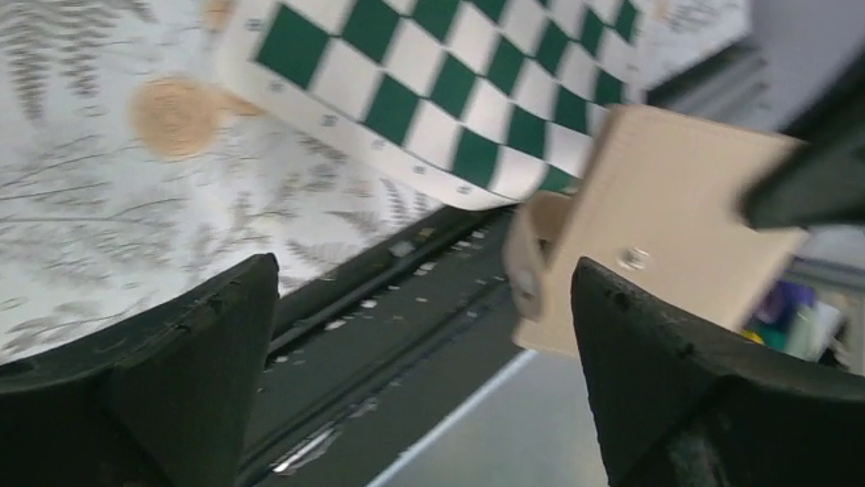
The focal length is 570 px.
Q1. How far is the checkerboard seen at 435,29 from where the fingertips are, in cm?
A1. 25.1 centimetres

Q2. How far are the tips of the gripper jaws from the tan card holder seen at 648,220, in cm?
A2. 7.8 centimetres

